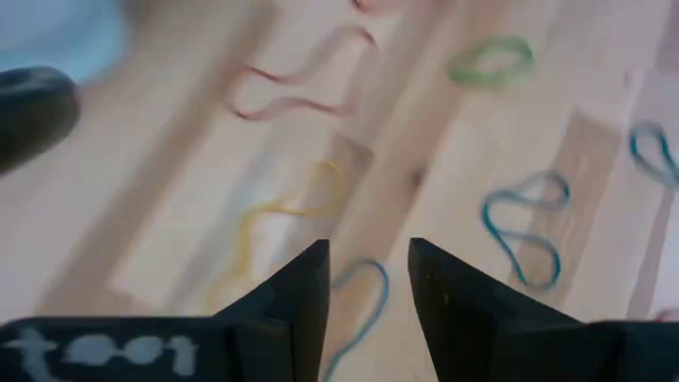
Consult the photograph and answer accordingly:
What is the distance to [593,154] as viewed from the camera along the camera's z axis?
28.2 centimetres

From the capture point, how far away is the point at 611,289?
25.9 cm

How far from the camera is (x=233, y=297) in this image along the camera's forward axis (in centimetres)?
25.1

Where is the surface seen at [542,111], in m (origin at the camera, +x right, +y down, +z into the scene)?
(0.170, -0.070, 0.289)

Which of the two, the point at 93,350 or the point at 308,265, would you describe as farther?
the point at 308,265

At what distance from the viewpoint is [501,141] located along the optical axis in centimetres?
28.3

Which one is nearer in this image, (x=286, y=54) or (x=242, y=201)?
(x=242, y=201)

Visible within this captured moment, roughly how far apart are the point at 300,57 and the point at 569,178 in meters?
0.244

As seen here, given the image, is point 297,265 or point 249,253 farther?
point 249,253

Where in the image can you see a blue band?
[361, 302]

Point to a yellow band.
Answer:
[275,209]

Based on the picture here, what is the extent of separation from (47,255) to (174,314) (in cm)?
10.7

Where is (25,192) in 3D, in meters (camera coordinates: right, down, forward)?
(-0.244, -0.002, 0.263)

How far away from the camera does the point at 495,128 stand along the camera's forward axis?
0.934ft

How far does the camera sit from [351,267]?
258mm

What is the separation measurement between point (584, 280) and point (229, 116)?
30.6 centimetres

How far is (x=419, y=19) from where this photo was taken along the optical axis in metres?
0.305

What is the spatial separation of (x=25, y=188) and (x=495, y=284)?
0.337 meters

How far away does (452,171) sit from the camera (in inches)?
10.87
